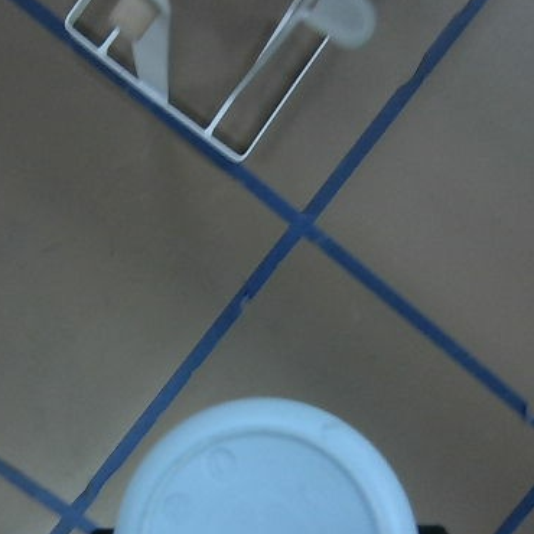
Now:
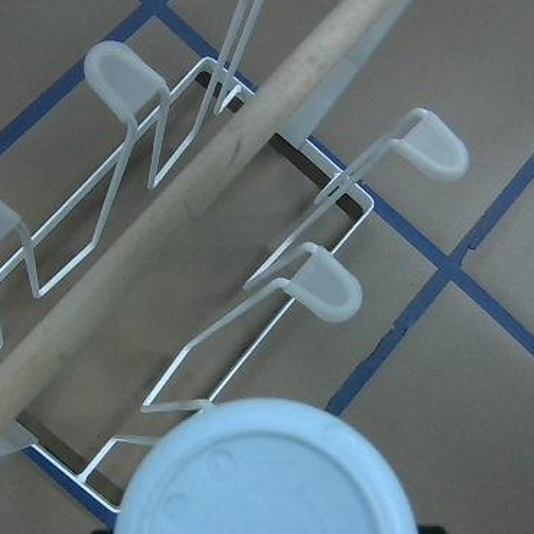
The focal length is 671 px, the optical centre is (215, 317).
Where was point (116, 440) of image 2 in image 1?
[233, 99]
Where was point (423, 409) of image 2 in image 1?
[512, 59]
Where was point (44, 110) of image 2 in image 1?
out of view
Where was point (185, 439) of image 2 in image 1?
moved
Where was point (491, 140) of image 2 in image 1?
out of view
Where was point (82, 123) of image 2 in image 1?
out of view
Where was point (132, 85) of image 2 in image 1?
out of view
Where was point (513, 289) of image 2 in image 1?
out of view
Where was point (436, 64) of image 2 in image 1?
out of view
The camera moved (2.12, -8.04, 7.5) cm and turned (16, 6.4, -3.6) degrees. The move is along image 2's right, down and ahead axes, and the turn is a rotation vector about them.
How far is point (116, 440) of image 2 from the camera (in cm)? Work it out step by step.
In image 1: (233, 99)
Lens distortion: small
With the camera's turn undone = (233, 99) rotated by (-16, -6.4, 3.6) degrees = (166, 293)
Parallax in y = 293 - 440 = -147 px
Pixels from centre = 293 - 317 = -24 px
Depth = (focal length * move down - pixels from centre * move ahead) / parallax = (671 * (-8.04) - (-24) * 7.5) / (-147) = (-5394.84 - (-180)) / (-147) = -5214.84 / (-147) = 35.5 cm
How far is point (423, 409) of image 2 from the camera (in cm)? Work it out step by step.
In image 1: (512, 59)
Lens distortion: small
With the camera's turn undone = (512, 59) rotated by (-16, -6.4, 3.6) degrees = (420, 279)
Parallax in y = 279 - 409 = -130 px
Pixels from centre = 279 - 317 = -38 px
Depth = (focal length * move down - pixels from centre * move ahead) / parallax = (671 * (-8.04) - (-38) * 7.5) / (-130) = (-5394.84 - (-285)) / (-130) = -5109.84 / (-130) = 39.3 cm
